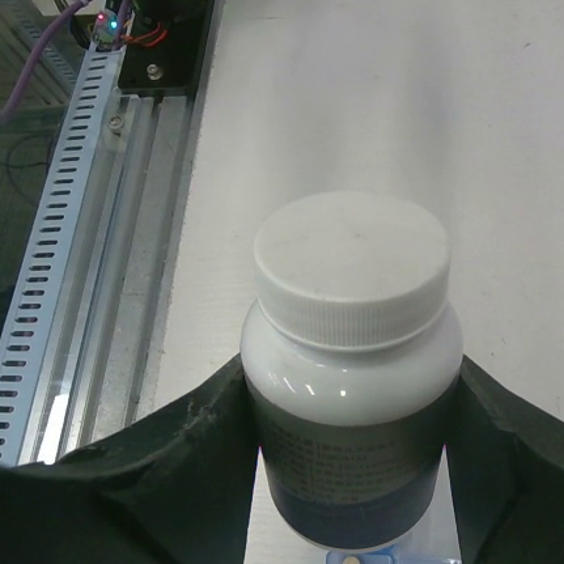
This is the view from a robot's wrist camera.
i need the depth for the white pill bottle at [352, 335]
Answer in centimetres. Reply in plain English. The depth of the white pill bottle at [352, 335] is 9.2 cm.
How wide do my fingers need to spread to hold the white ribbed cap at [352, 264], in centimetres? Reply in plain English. To fit around the white ribbed cap at [352, 264], the fingers should spread 3.6 cm.
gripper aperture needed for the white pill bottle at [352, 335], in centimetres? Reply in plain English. The real-world width of the white pill bottle at [352, 335] is close to 4.6 cm.
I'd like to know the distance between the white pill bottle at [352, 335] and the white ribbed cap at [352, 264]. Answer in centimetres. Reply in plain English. A straight line from the white pill bottle at [352, 335] to the white ribbed cap at [352, 264] would be 1.3 cm long.
